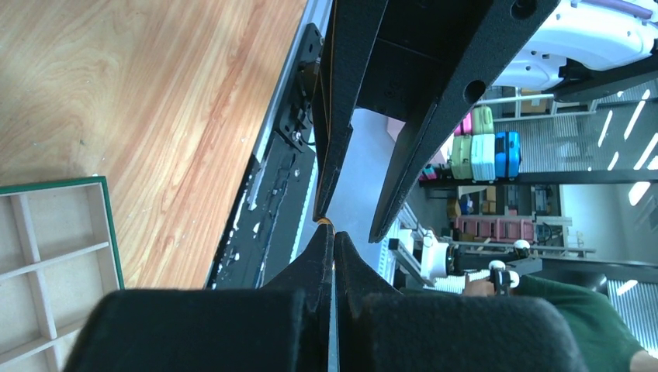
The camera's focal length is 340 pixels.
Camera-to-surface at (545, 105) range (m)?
around 4.00 m
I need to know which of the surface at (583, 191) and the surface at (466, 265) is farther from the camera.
the surface at (583, 191)
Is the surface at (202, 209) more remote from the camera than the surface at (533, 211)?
nope
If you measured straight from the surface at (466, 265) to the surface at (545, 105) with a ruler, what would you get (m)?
around 3.79 m
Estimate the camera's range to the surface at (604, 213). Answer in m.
around 3.99 m
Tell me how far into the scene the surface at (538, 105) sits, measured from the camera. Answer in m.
around 4.03 m
